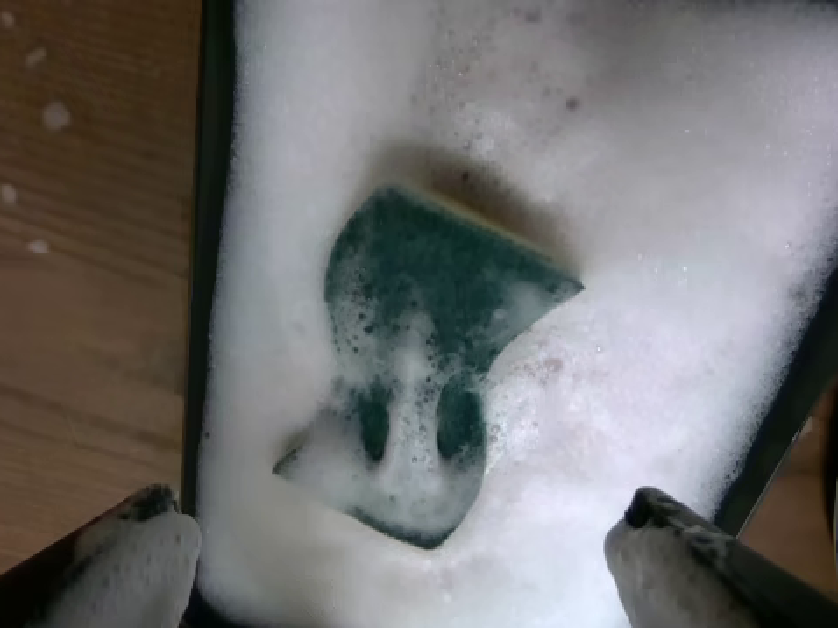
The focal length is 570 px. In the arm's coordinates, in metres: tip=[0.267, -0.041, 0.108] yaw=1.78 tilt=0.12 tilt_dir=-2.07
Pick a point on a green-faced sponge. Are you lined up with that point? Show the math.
Green-faced sponge: at (425, 379)
Spot straight below the gripper: (426, 317)
Error right in the image: about 0.000 m
Error up in the image: about -0.023 m
Image right, in the arm's axes = (cos(yaw), sin(yaw)) = (cos(1.78), sin(1.78)) = (-0.208, 0.978)
Image up, in the arm's axes = (-sin(yaw), cos(yaw)) = (-0.978, -0.208)
Move = error right * image right + error up * image up = 0.000 * (-0.208, 0.978) + (-0.023) * (-0.978, -0.208) = (0.022, 0.005) m
Goal = tip + move = (0.267, -0.041) + (0.022, 0.005) = (0.289, -0.036) m
Length of the move = sqrt(0.022^2 + 0.005^2) = 0.023 m
Lined up (within 0.02 m)? 0.023 >= 0.02, so no
